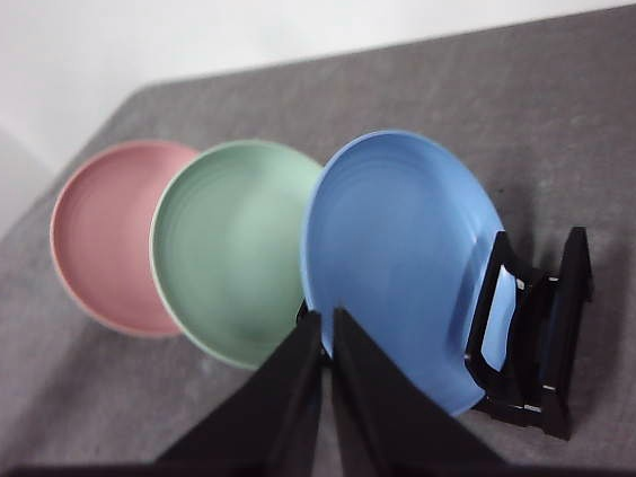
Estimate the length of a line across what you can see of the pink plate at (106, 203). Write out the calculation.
Actual size ~ 18.4 cm
Opposite edges: (109, 326), (128, 142)
Size in pixels = sqrt((128 - 109)**2 + (326 - 142)**2) = 185 px
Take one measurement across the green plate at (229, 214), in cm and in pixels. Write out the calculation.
Actual size ~ 18.4 cm
Opposite edges: (213, 355), (244, 141)
Size in pixels = sqrt((244 - 213)**2 + (355 - 141)**2) = 216 px
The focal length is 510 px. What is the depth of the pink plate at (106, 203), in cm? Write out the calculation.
Distance = focal length * actual size / size in pixels = 510 * 18.4 / 185 = 50.7 cm
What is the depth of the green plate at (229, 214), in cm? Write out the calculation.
Distance = focal length * actual size / size in pixels = 510 * 18.4 / 216 = 43.4 cm
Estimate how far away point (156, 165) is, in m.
0.540
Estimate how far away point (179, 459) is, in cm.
6.8
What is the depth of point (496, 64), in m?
0.619
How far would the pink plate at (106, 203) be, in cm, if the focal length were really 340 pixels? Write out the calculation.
Distance = focal length * actual size / size in pixels = 340 * 18.4 / 185 = 33.8 cm
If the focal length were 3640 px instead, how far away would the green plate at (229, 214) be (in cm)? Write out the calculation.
Distance = focal length * actual size / size in pixels = 3640 * 18.4 / 216 = 310.1 cm
